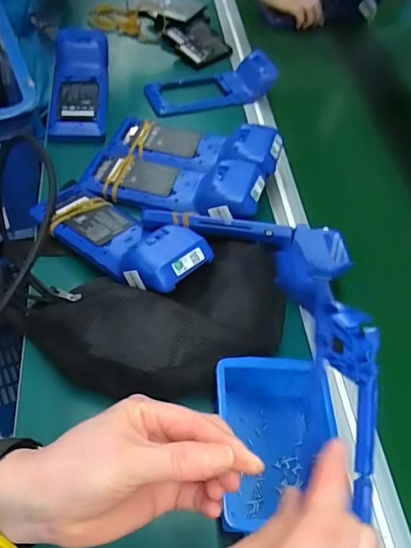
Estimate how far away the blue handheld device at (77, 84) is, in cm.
71.9
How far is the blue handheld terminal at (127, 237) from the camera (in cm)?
53.7
